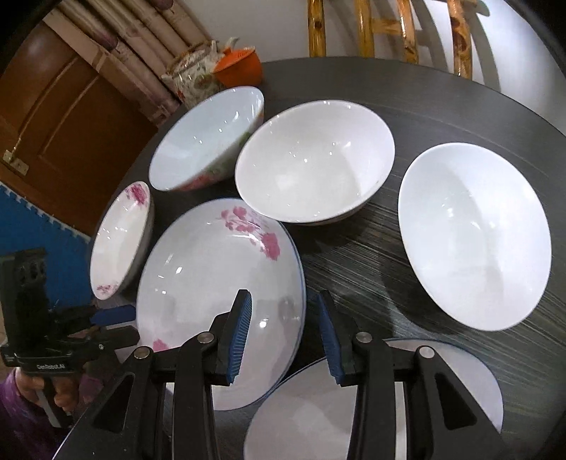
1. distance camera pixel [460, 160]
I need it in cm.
11.4
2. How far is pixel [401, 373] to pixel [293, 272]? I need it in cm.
9.7
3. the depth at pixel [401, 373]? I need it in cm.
6.1
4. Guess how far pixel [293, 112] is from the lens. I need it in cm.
17.3
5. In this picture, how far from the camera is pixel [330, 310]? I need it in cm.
9.7
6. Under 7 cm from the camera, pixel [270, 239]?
No
